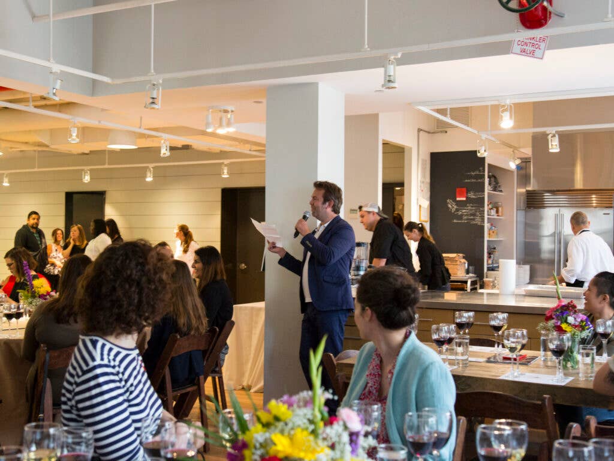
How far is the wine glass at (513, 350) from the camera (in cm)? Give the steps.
Edges: (512, 328), (512, 377)
Physical span ≈ 24.2 cm
Span in the image = 377 - 328 = 49 px
Focal length ≈ 740 px
Distance = focal length · physical span / span in the image = 740 · 24.2 / 49 = 365.5 cm
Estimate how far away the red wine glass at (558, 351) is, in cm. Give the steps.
Edges: (566, 333), (557, 381)
Physical span ≈ 23.5 cm
Span in the image = √((566 - 557)² + (381 - 333)²) = 49 px
Distance = focal length · physical span / span in the image = 740 · 23.5 / 49 = 354.9 cm
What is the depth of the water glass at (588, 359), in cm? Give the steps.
Edges: (587, 345), (586, 378)
Physical span ≈ 16.7 cm
Span in the image = √((587 - 586)² + (378 - 345)²) = 33 px
Distance = focal length · physical span / span in the image = 740 · 16.7 / 33 = 374.5 cm
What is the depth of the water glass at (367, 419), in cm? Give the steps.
Edges: (354, 400), (378, 438)
Physical span ≈ 11.5 cm
Span in the image = √((378 - 354)² + (438 - 400)²) = 45 px
Distance = focal length · physical span / span in the image = 740 · 11.5 / 45 = 189.1 cm
